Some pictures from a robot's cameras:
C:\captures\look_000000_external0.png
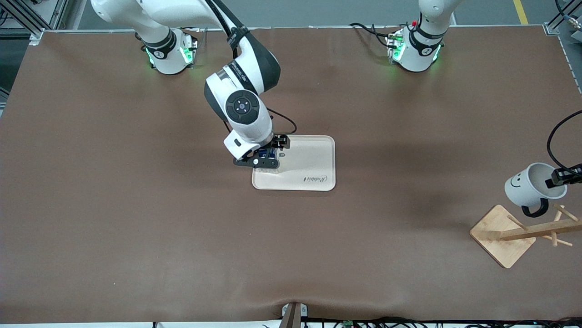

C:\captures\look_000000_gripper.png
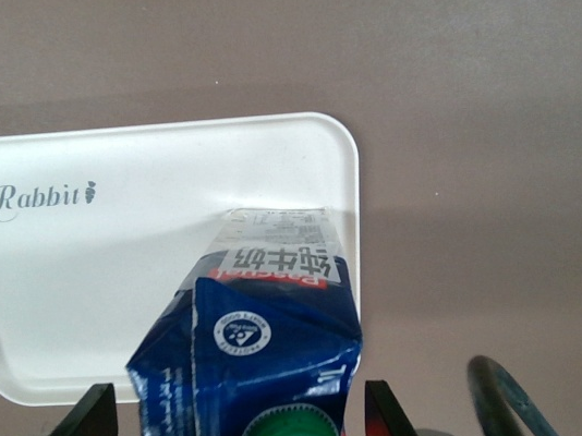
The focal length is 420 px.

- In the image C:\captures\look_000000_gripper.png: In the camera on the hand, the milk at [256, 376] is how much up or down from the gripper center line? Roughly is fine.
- 0.03 m up.
